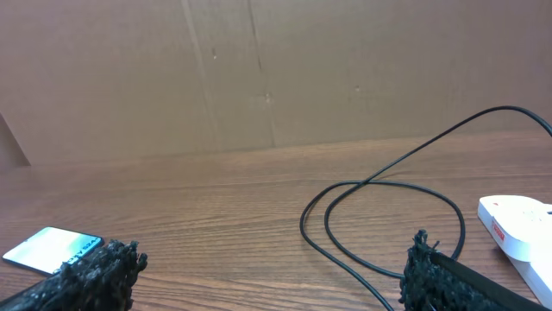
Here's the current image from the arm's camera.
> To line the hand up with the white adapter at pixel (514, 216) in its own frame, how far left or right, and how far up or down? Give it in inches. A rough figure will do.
right 9, down 4
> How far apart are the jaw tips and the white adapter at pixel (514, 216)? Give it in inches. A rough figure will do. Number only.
12
